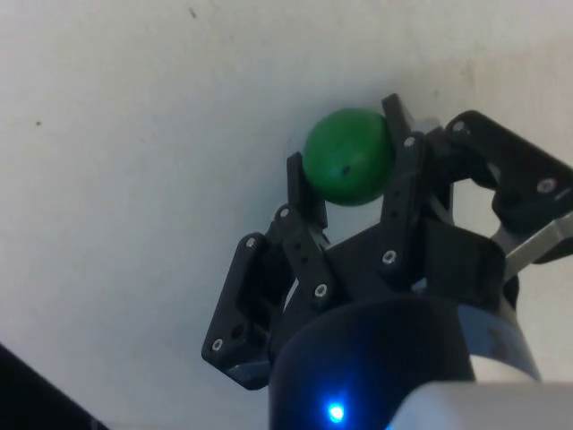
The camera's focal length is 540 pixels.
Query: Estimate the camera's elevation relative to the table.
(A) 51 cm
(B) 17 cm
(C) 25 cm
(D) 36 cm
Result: C
